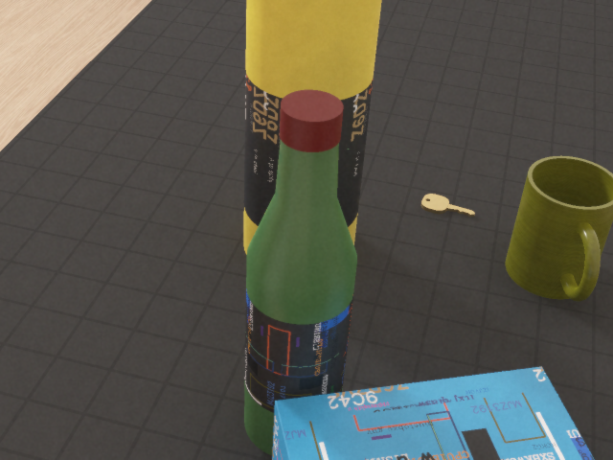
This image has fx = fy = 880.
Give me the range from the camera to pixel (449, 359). 61.1 cm
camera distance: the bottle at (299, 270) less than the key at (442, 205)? yep
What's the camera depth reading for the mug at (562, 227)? 62.6 cm
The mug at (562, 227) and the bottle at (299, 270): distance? 25.8 cm
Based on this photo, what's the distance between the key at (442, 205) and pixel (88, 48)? 211.2 cm
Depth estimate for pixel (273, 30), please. 54.8 cm
